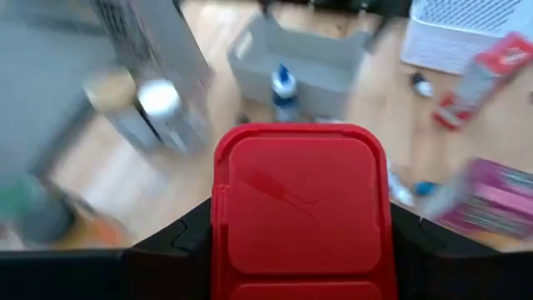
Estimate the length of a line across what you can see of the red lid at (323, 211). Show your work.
Actual span ≈ 4.6 cm
Edge pixels: (211, 211), (390, 211)
Span in pixels = 390 − 211 = 179 px
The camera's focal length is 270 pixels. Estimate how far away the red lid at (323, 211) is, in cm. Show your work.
Distance from the camera = focal length × actual span / span in pixels = 270 × 4.6 / 179 = 6.9 cm
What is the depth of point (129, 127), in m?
0.357
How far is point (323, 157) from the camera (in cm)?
7.0
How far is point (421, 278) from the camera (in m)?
0.061
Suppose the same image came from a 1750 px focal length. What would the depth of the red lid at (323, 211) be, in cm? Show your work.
Distance from the camera = focal length × actual span / span in pixels = 1750 × 4.6 / 179 = 45.0 cm
